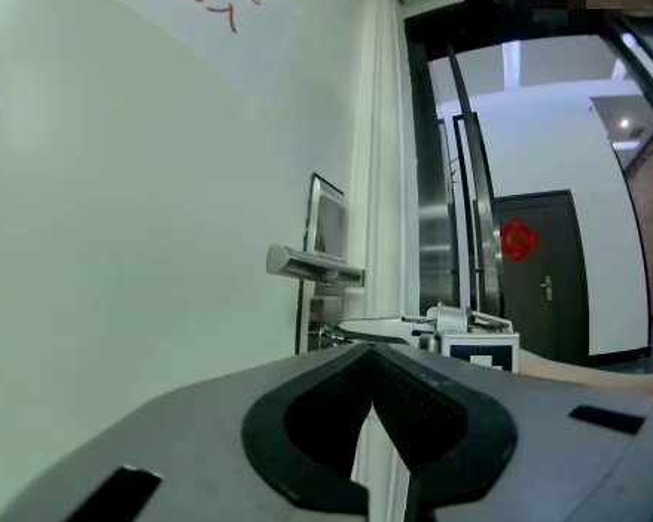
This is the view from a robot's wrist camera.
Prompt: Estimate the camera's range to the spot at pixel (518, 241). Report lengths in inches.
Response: ~128.8 in

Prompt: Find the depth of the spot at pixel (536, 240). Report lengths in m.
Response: ~3.068 m

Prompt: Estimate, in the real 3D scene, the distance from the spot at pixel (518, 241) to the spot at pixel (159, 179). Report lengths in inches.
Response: ~190.4 in

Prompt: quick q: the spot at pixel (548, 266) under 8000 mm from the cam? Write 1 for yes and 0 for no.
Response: 1

